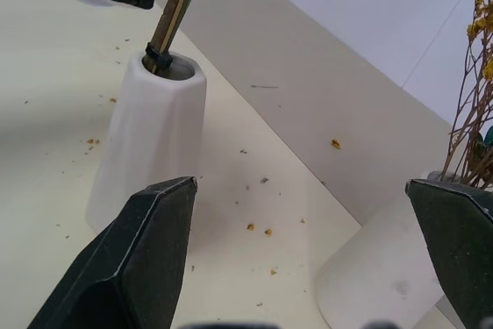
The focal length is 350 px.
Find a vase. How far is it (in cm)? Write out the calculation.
Position in the image: (153, 146)
Edge pixels: (108, 134), (197, 159)
Span in pixels = √((197 - 108)² + (159 - 134)²) = 92 px
Actual span ≈ 5.7 cm
Depth = focal length · actual span / span in pixels = 350 · 5.7 / 92 = 21.7 cm
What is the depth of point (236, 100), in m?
0.482
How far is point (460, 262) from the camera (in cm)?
7.9
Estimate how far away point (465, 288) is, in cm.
7.7
